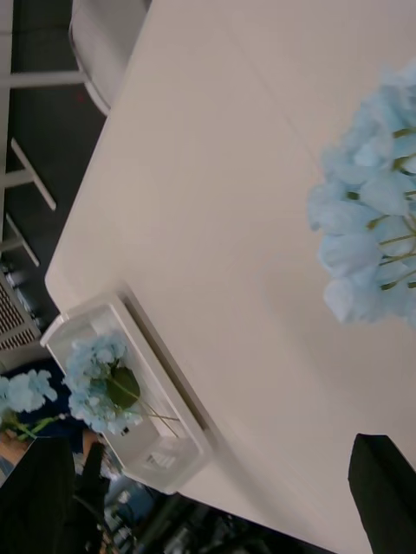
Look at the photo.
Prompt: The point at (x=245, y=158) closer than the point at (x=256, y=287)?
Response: Yes

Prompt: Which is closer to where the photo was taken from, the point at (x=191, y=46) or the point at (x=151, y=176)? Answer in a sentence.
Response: Of the point at (x=191, y=46) and the point at (x=151, y=176), the one in front from the camera's view is the point at (x=191, y=46).

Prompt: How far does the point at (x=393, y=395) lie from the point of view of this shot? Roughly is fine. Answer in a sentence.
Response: Relative to the camera, the point at (x=393, y=395) sits at a depth of 325 mm.

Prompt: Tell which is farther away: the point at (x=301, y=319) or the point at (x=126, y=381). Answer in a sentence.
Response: Checking the point at (x=301, y=319) against the point at (x=126, y=381), the farther from the camera turns out to be the point at (x=126, y=381).

